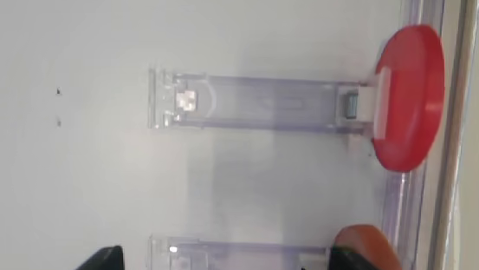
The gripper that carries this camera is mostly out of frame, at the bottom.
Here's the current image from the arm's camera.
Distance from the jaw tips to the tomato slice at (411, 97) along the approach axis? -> 11.9 cm
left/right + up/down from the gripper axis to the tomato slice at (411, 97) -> Right by 10.0 cm, up by 2.1 cm
